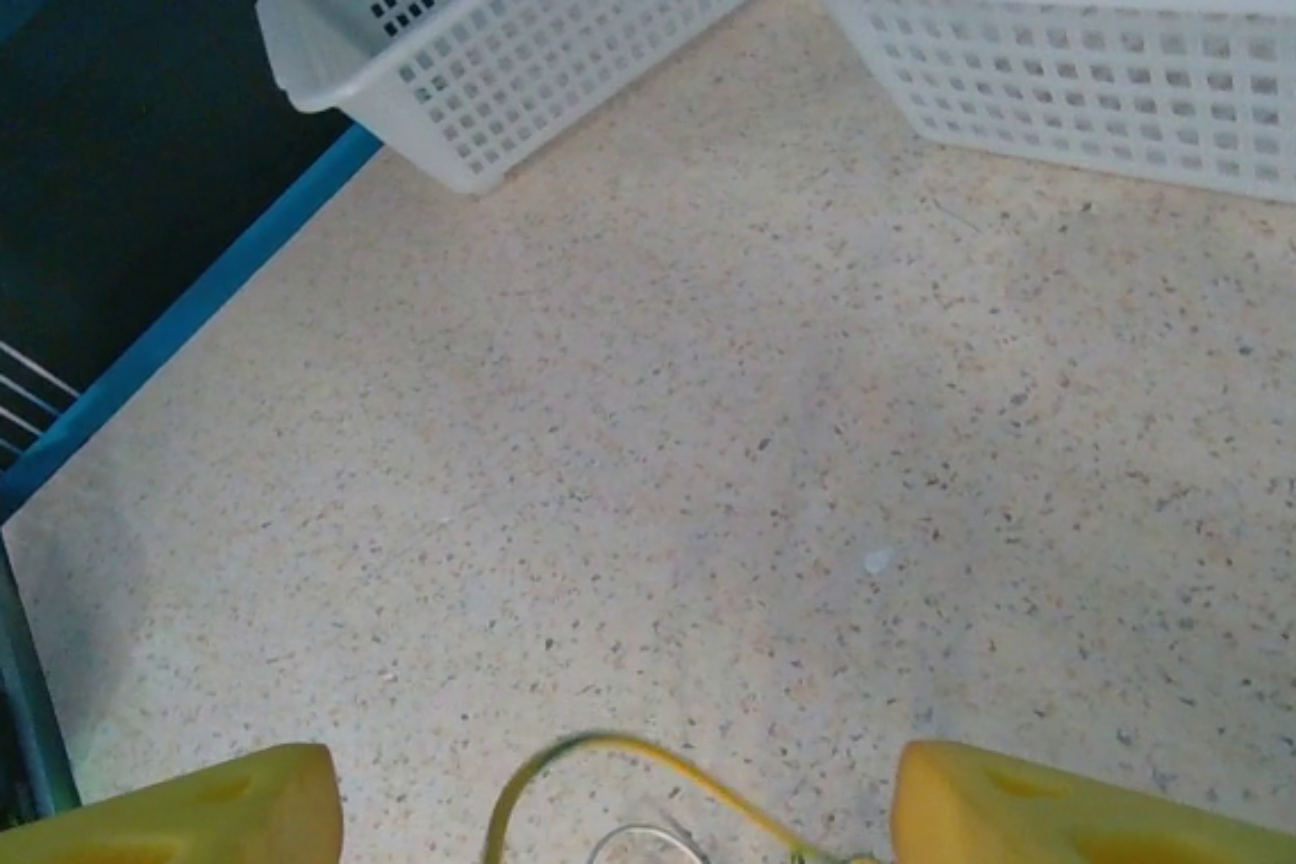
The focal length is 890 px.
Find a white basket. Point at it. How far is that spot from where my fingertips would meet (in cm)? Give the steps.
Where the fingertips would meet: at (614, 790), depth ~ 9.3 cm
White basket: at (464, 28), depth ~ 40.7 cm
Forward = object depth - fingertip depth = 40.7 - 9.3 = 31.4 cm
Right of the fingertips ~ -6.4 cm
Down from the fingertips ~ -23.3 cm
Straight-line distance = sqrt(forward**2 + right**2 + down**2) = sqrt(31.4**2 + (-6.4)**2 + (-23.3)**2) = 39.6 cm
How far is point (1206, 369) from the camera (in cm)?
26.4
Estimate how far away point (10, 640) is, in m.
0.469
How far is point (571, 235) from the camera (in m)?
0.442
